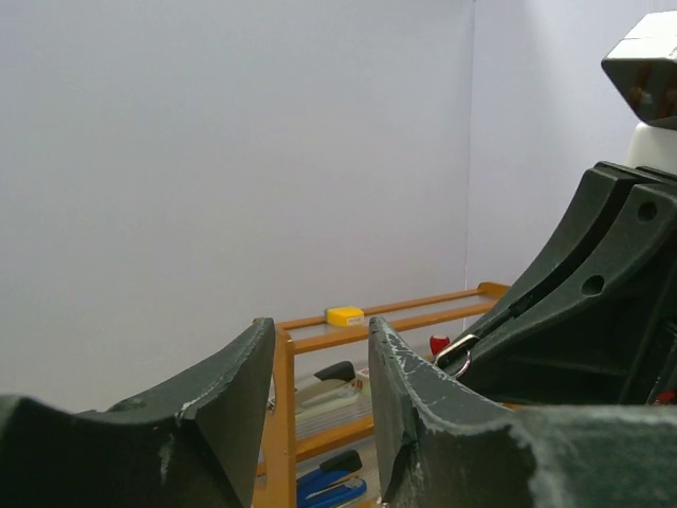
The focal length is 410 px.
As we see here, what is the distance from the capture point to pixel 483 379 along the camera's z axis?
18.2cm

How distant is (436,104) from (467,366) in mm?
779

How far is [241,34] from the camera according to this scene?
62.8 cm

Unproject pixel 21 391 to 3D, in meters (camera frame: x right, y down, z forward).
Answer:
(-0.416, 0.172, 0.525)

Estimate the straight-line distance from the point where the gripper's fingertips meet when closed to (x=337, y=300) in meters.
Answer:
0.626

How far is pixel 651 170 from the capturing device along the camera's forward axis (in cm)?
17.6

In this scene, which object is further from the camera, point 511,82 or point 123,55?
point 511,82

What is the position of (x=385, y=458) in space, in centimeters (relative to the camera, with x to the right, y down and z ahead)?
(1.1, 5.3, 10.8)

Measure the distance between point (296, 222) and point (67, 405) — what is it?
0.425m

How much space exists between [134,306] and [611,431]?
0.644 metres

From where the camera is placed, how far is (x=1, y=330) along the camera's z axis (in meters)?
0.509

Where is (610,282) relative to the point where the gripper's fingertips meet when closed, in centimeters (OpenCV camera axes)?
(11.0, -1.6, 0.6)

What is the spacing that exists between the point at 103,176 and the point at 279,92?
297mm

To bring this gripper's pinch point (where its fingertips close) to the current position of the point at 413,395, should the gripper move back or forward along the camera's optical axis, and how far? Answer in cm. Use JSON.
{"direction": "back", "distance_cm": 6.5}

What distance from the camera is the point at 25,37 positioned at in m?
0.494

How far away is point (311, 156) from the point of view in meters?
0.711

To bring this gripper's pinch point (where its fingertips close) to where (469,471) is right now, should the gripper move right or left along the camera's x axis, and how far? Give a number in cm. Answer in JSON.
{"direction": "right", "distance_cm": 2.4}

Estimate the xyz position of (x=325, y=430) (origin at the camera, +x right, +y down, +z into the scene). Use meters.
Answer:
(-0.026, 0.240, 0.571)

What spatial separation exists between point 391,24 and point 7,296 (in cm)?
75.8

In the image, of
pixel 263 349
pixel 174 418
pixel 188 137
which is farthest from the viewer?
pixel 188 137

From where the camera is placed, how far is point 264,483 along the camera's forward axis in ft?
1.959

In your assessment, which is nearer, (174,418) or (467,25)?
(174,418)

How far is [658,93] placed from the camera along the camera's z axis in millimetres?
151

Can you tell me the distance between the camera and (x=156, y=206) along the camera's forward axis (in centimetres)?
58.9

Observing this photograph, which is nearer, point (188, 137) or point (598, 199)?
point (598, 199)

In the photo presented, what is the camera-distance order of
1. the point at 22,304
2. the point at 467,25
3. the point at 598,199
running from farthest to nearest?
the point at 467,25, the point at 22,304, the point at 598,199

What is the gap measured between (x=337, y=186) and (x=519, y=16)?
19.60 inches
